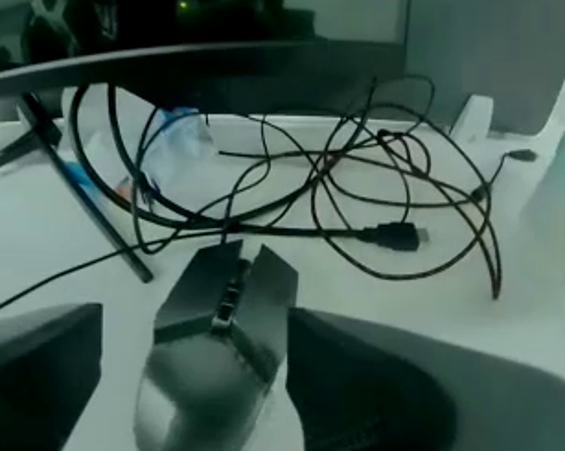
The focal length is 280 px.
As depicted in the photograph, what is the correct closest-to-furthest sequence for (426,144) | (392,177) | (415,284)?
(415,284), (392,177), (426,144)

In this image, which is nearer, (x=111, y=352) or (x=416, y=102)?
(x=111, y=352)

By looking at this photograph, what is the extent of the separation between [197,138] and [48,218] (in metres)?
0.150

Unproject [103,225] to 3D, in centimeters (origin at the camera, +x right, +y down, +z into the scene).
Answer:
(-12.5, 0.4, 17.0)

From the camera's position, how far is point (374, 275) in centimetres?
18.6

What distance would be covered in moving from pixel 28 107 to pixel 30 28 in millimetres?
153

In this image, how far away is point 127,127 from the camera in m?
0.190

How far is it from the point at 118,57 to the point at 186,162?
0.122 meters

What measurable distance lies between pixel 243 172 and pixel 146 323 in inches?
5.75

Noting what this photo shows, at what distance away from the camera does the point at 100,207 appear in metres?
0.185

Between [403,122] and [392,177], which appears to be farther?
[403,122]

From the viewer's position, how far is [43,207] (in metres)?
0.178

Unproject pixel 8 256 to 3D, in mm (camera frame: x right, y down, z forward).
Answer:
(-200, 34, 145)

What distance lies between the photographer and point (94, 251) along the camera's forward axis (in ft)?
0.542

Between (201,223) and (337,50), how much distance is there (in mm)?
136

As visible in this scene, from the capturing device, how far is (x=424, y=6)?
0.672ft

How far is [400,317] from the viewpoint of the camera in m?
0.171

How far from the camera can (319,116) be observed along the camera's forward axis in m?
0.292

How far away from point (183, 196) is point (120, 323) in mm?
109

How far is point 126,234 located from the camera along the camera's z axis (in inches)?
7.00

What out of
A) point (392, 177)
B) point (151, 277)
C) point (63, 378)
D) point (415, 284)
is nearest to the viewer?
point (63, 378)

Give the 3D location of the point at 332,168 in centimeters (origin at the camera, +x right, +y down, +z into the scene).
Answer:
(4.4, -4.8, 24.6)

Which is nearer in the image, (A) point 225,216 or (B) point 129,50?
(B) point 129,50
